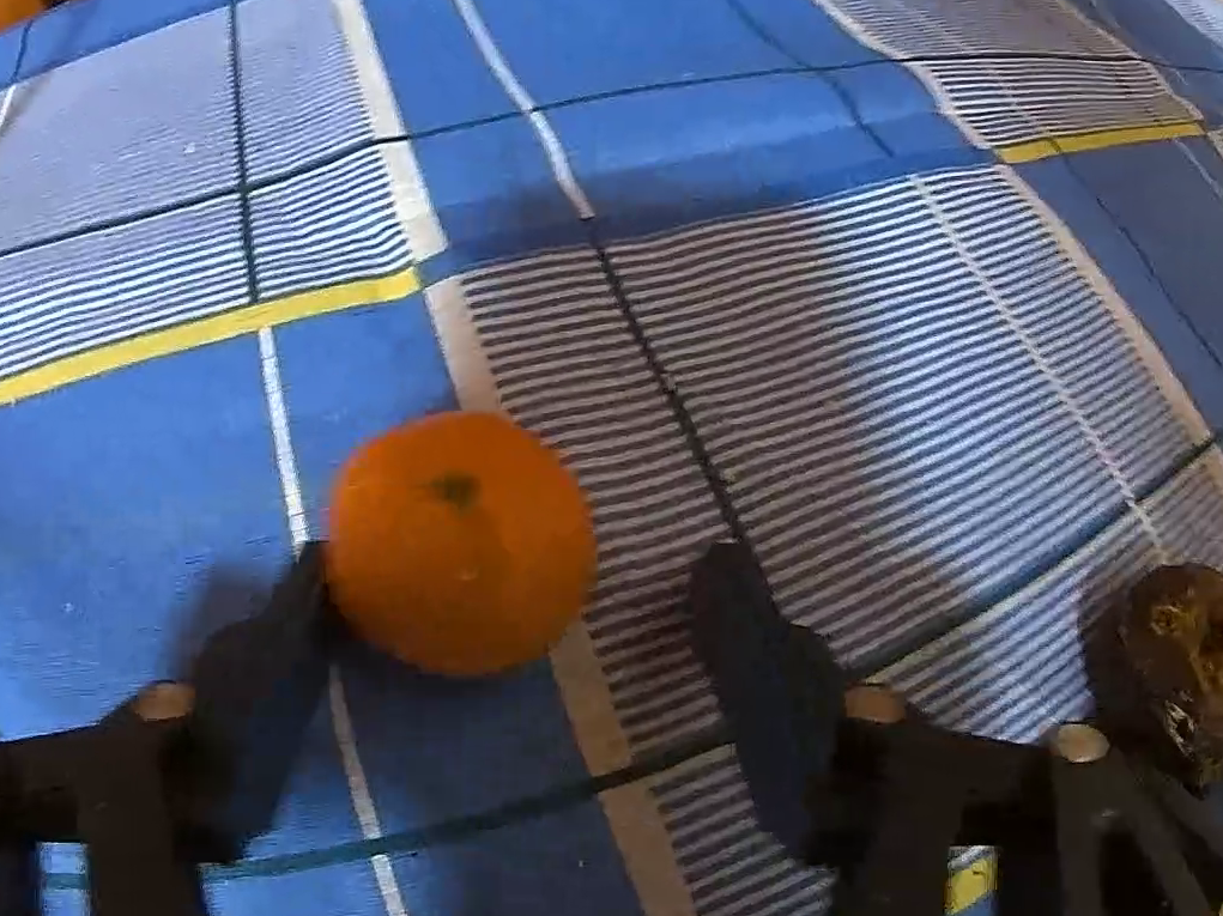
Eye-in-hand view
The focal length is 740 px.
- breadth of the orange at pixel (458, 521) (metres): 0.037
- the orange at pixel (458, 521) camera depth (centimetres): 9.3
